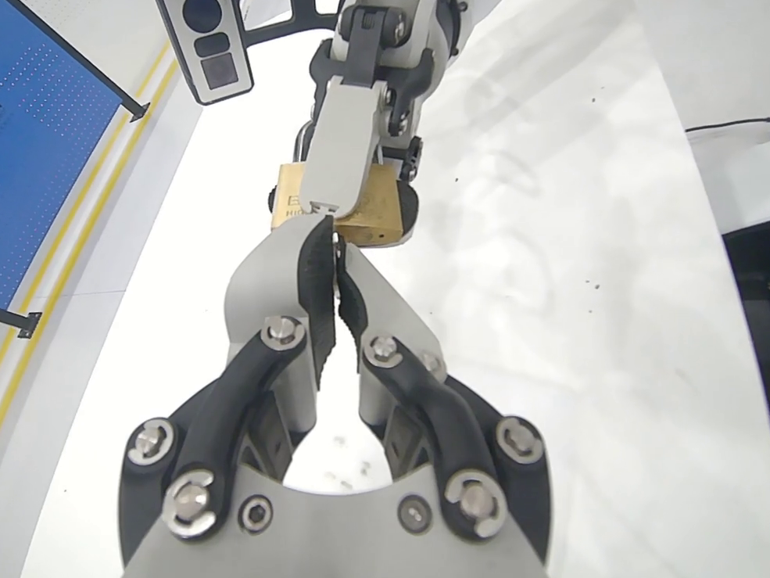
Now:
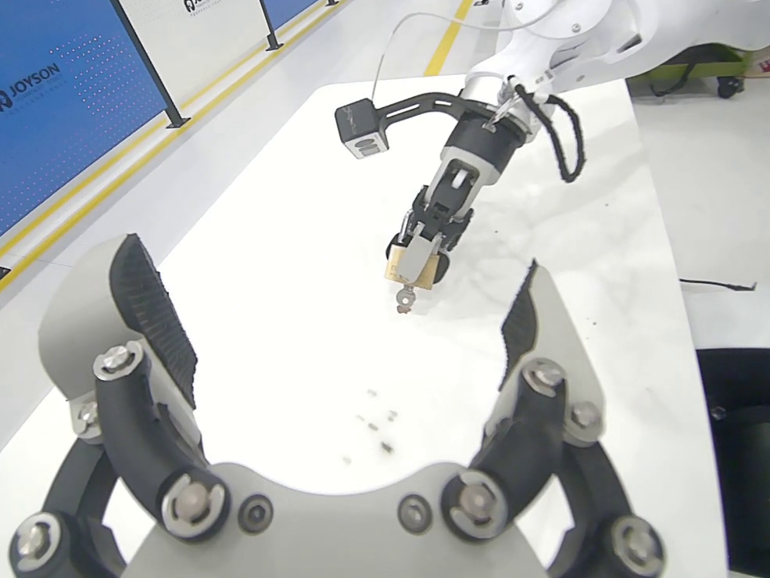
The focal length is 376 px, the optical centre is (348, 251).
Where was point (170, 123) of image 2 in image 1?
[133, 116]
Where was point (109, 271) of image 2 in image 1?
moved
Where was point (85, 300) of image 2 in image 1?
moved
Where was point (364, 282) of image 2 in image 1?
hidden
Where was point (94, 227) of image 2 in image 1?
[99, 247]
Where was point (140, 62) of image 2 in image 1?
[76, 63]
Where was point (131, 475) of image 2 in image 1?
on the gripper
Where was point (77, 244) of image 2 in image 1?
[89, 268]
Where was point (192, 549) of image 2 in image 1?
on the gripper
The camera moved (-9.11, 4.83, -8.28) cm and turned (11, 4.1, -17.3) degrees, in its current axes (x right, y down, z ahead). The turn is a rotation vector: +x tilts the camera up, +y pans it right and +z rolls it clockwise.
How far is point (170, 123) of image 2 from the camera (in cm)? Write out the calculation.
Same point in image 1: (133, 116)
Lens distortion: small
Corrected for the turn = (133, 116) rotated by (-11, -4.1, 17.3) degrees = (150, 129)
Shift in x = 150 - 170 = -20 px
Pixels from centre = 150 - 348 = -198 px
Depth = (focal length · move right - pixels from centre · move ahead) / shift = (376 · (-9.11) - (-198) · (-8.28)) / (-20) = (-3425.36 - 1639.44) / (-20) = -5064.8 / (-20) = 253.2 cm
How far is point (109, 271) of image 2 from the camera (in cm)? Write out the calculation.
Same point in image 1: it moved, so can't triangulate
Depth ≈ 8.8 cm
